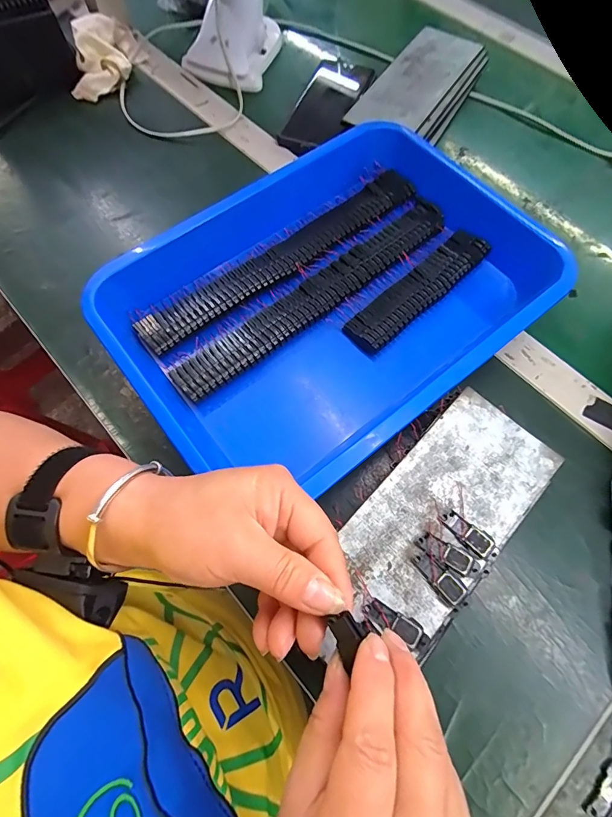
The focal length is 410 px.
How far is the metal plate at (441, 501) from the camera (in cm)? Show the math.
Opposite edges: (505, 415), (358, 620)
True size ≈ 16.3 cm
Size in pixels = √((505 − 358)² + (620 − 415)²) = 252 px
Depth = focal length × true size ÷ size in pixels = 410 × 16.3 ÷ 252 = 26.5 cm
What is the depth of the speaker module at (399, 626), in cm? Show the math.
Opposite edges: (365, 604), (427, 647)
True size ≈ 4.4 cm
Size in pixels = √((427 − 365)² + (647 − 604)²) = 75 px
Depth = focal length × true size ÷ size in pixels = 410 × 4.4 ÷ 75 = 24.1 cm
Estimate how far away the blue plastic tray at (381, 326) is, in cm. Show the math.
Opposite edges: (163, 432), (478, 180)
True size ≈ 35.7 cm
Size in pixels = √((478 − 163)² + (432 − 180)²) = 403 px
Depth = focal length × true size ÷ size in pixels = 410 × 35.7 ÷ 403 = 36.3 cm
